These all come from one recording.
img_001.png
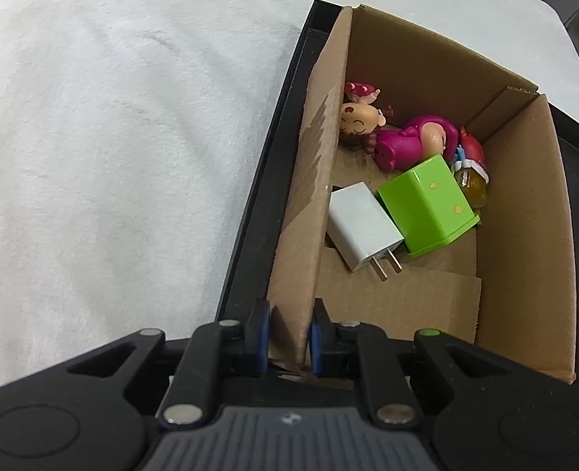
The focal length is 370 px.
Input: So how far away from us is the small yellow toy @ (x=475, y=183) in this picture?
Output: 23.1 centimeters
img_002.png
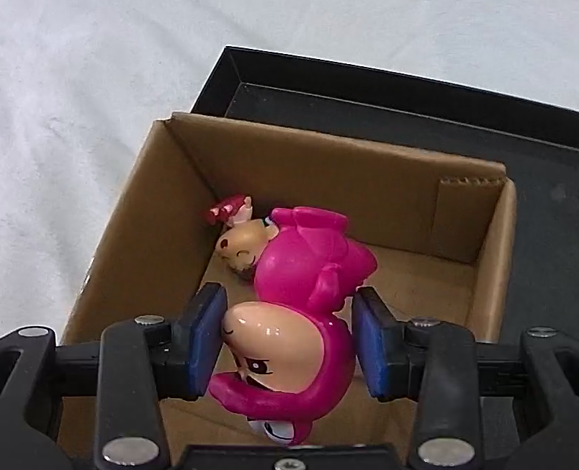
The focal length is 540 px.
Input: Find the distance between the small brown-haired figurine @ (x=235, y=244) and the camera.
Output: 25.4 centimeters
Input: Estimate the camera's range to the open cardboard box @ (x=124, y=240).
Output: 21.4 centimeters
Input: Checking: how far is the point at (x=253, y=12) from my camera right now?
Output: 36.3 centimeters
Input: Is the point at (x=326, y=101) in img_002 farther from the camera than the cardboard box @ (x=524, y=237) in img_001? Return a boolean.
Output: true
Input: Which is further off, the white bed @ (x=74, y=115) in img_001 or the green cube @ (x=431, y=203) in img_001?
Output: the white bed
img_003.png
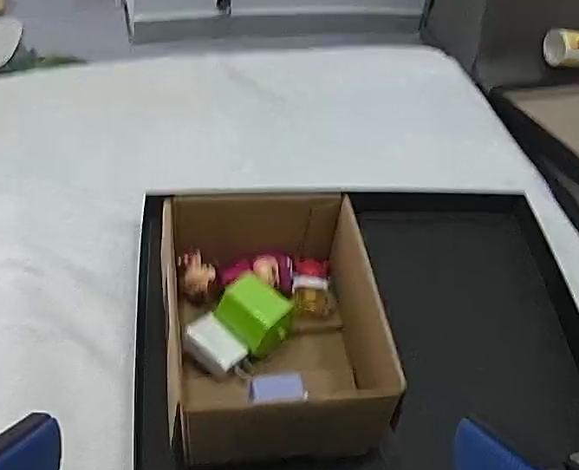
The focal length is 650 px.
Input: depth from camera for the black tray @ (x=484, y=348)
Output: 55.3 centimeters
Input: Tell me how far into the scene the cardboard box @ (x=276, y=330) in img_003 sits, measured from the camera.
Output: 49.0 centimeters
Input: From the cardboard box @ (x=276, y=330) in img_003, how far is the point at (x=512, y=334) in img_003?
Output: 23.0 centimeters
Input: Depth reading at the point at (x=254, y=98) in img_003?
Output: 79.0 centimeters
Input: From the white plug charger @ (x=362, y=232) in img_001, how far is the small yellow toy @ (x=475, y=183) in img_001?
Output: 10.1 centimeters
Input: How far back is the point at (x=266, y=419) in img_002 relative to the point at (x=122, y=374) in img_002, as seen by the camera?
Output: 5.0 centimeters
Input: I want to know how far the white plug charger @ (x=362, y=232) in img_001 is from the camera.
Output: 20.1 centimeters
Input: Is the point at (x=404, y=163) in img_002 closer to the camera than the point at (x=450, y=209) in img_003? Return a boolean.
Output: true
